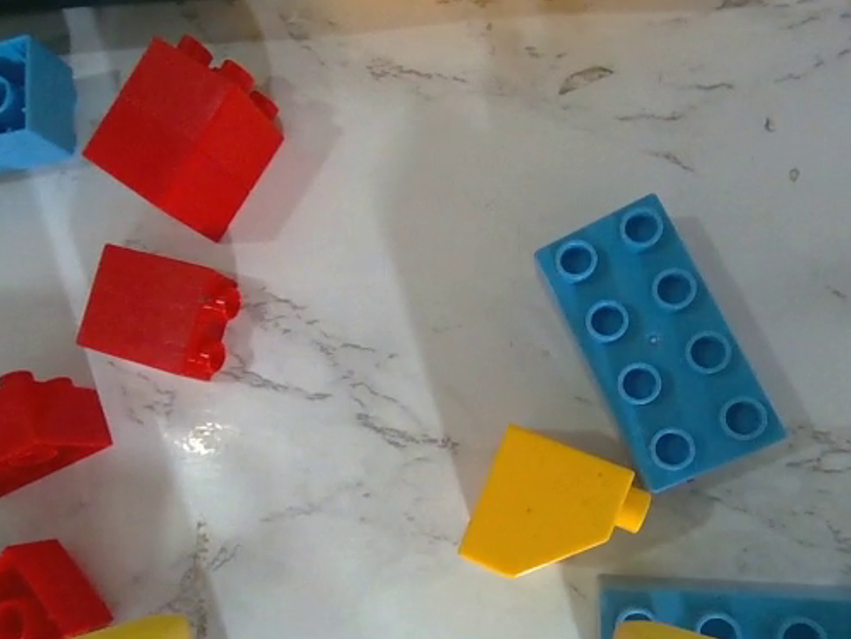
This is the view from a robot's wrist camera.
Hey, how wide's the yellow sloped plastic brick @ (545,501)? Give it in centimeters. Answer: 2.8cm.
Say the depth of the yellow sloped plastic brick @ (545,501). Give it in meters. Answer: 0.145m.
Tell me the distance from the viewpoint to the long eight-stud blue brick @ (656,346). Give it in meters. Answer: 0.152m.
